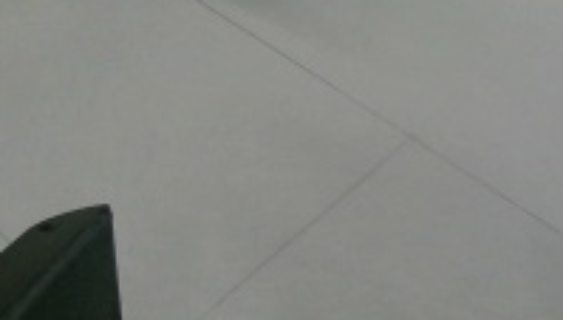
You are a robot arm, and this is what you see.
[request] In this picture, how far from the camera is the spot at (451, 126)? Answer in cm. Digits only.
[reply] 17.0
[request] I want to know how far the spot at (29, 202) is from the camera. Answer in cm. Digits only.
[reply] 15.3
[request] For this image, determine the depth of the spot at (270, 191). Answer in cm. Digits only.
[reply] 15.5
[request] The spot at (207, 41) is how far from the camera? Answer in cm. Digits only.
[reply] 19.3
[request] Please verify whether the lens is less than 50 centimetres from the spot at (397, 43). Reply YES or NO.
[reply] YES
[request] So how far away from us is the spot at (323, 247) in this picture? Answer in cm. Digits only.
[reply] 14.4
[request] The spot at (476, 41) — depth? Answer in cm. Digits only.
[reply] 19.4
